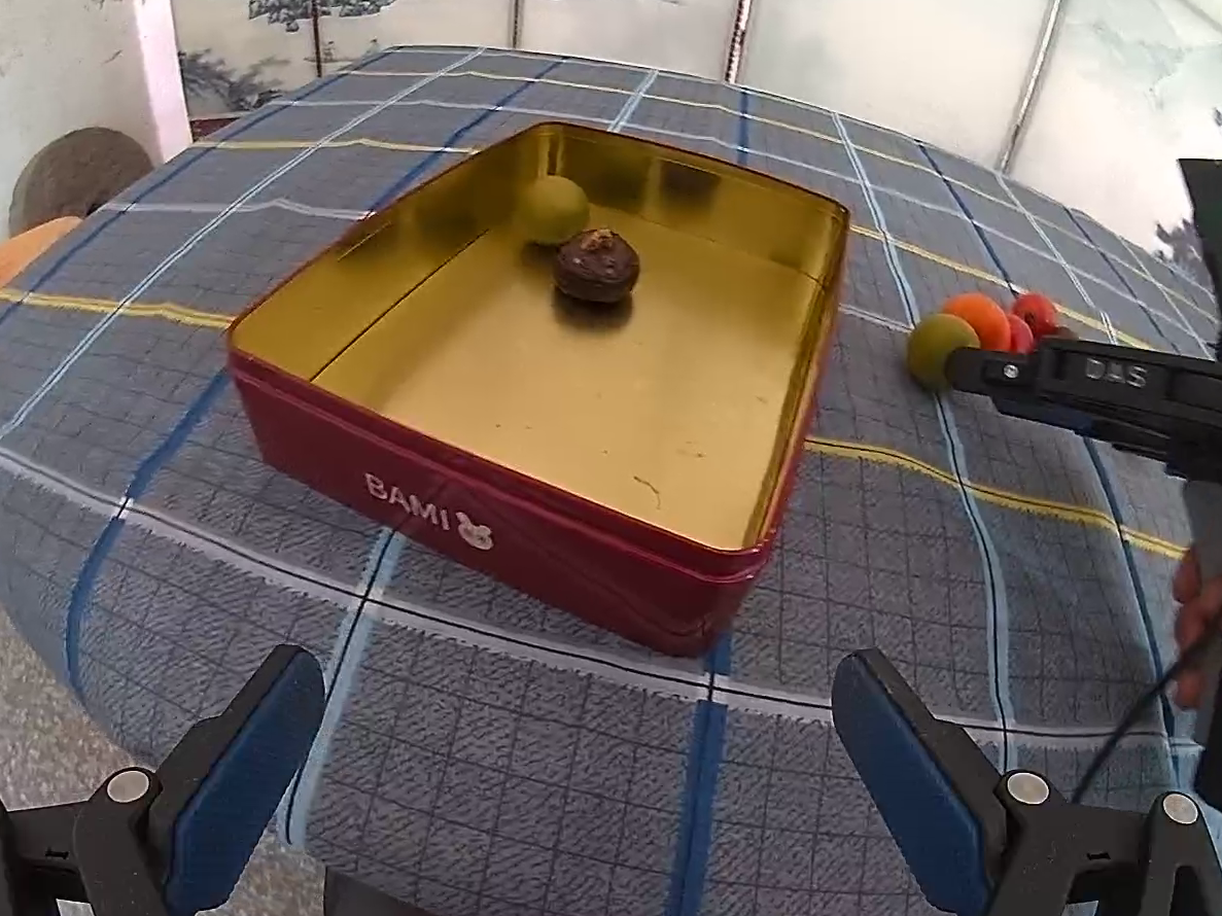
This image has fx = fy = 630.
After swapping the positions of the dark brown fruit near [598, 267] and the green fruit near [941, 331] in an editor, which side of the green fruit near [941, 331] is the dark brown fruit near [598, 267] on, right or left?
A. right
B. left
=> A.
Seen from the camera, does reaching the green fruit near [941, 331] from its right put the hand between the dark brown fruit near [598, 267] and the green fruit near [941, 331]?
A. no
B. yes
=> A.
